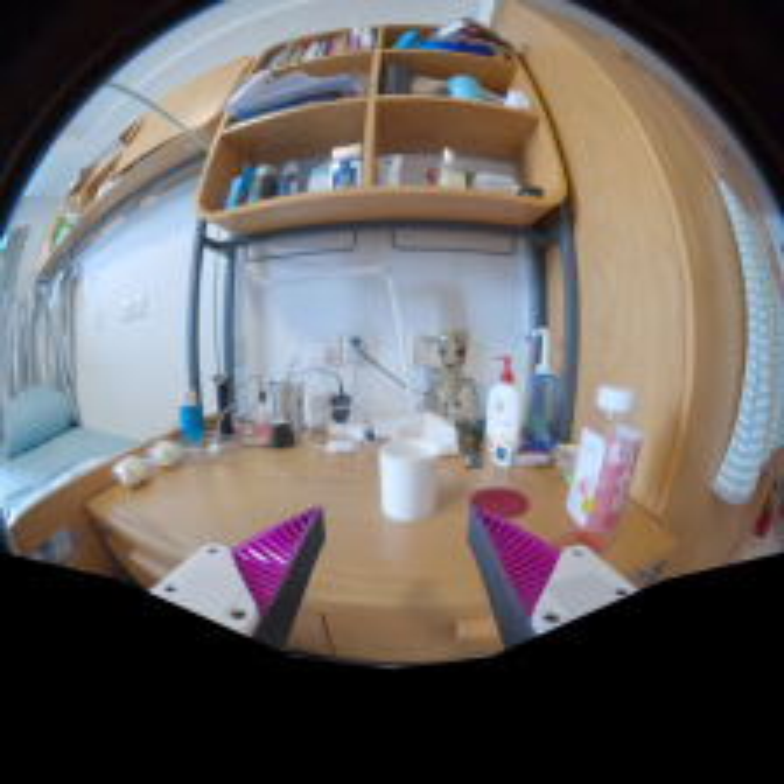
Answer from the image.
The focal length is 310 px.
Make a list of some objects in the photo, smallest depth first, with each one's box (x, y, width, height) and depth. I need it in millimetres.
- pink plastic bottle: [567, 385, 73, 168]; 205 mm
- white cup: [378, 441, 60, 81]; 348 mm
- red round coaster: [472, 486, 56, 32]; 400 mm
- blue bottle: [280, 161, 18, 35]; 530 mm
- blue bottle: [178, 392, 25, 52]; 531 mm
- white pump bottle: [486, 357, 36, 98]; 547 mm
- groot figurine: [424, 329, 56, 98]; 661 mm
- blue bottle: [525, 329, 35, 112]; 685 mm

